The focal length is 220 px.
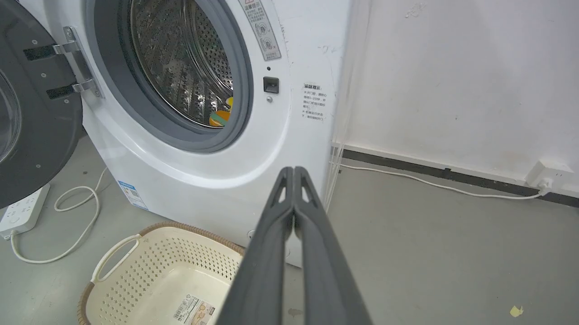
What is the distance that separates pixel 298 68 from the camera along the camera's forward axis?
10.58 inches

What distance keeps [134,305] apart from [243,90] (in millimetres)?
559

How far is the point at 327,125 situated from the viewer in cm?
29.9

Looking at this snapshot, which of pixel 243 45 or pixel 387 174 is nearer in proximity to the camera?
pixel 243 45

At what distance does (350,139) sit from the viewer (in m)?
0.900

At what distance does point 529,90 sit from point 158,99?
100.8 centimetres

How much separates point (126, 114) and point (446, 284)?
88.3 centimetres

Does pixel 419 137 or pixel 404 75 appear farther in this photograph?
pixel 419 137

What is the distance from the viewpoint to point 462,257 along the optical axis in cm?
60.7

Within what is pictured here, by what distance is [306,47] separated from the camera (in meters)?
0.251

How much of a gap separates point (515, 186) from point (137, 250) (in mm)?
1199

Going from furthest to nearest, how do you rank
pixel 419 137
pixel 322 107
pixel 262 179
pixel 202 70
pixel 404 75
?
pixel 419 137, pixel 404 75, pixel 202 70, pixel 262 179, pixel 322 107

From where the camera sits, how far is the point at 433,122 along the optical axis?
74.5 centimetres

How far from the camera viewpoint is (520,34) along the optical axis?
21.01 inches

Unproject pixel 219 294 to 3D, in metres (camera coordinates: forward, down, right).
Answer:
(0.532, 0.328, -0.166)

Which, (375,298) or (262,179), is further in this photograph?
(375,298)

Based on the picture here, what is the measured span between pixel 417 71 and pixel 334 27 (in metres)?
0.587

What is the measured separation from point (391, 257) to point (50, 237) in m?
1.044

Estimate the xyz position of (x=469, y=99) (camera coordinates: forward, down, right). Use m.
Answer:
(0.666, -0.193, 0.565)

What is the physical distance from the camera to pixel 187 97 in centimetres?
57.4

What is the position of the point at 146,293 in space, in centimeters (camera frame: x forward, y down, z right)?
(52.7, 32.6, -34.4)

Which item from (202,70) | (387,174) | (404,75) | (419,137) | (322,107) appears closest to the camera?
(322,107)

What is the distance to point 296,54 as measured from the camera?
26.0 centimetres
